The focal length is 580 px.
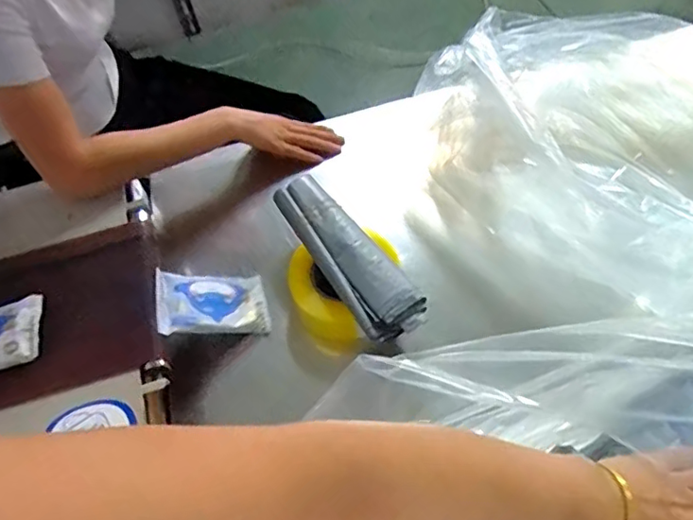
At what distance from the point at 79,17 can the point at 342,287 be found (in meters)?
0.626

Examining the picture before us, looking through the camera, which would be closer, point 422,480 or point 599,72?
point 422,480

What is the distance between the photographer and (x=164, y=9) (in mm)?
1248

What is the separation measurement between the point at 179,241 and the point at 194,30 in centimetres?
70.7

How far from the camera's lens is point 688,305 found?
2.213 ft

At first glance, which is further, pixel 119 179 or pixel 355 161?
pixel 355 161

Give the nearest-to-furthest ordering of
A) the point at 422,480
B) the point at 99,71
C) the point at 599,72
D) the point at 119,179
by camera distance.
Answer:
1. the point at 422,480
2. the point at 119,179
3. the point at 599,72
4. the point at 99,71

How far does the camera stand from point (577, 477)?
0.367 meters

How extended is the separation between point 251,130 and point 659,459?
63.6cm

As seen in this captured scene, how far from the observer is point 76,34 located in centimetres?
90.8

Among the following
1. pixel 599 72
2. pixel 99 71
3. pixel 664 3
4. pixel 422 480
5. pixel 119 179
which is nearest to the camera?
pixel 422 480

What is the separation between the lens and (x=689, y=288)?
0.668m

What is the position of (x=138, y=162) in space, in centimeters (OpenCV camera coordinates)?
(-28.2, -13.3, 78.2)

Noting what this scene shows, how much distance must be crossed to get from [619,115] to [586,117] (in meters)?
0.049

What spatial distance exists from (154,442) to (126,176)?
61.5 centimetres

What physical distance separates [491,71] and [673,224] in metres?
0.290

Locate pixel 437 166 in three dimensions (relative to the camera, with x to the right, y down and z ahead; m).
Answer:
(0.126, -0.129, 0.801)

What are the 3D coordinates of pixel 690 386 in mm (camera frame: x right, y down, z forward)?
(302, 111, 505)

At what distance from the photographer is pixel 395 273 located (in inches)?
26.31

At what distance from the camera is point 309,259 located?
718 millimetres

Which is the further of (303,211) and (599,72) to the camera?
(599,72)

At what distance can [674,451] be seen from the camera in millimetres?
465

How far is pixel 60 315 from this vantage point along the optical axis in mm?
689
